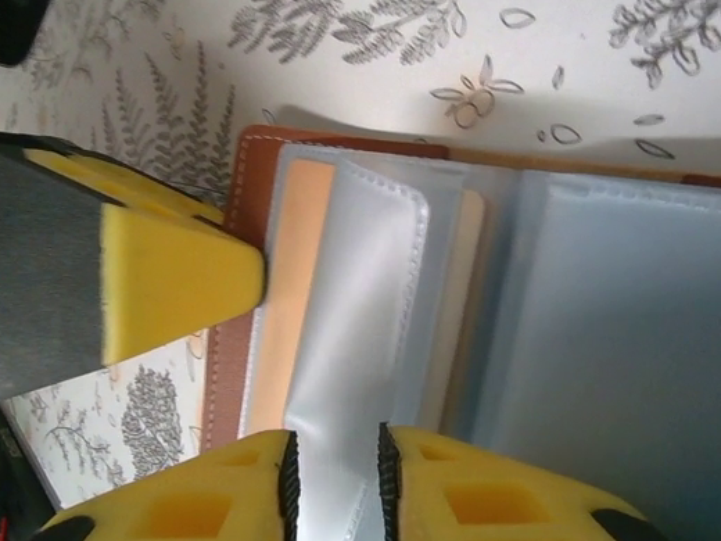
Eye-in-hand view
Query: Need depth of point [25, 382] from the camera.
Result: 11.7 centimeters.
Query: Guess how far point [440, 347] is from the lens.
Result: 10.2 centimeters.
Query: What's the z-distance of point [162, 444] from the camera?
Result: 20.3 centimeters.
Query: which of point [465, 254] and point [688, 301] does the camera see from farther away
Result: Point [465, 254].
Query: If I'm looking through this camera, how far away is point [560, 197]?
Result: 8.9 centimeters.
